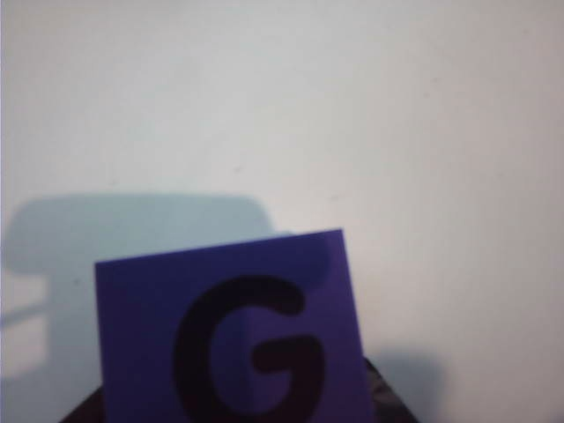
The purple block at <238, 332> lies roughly 2.9 cm from the fingertips.
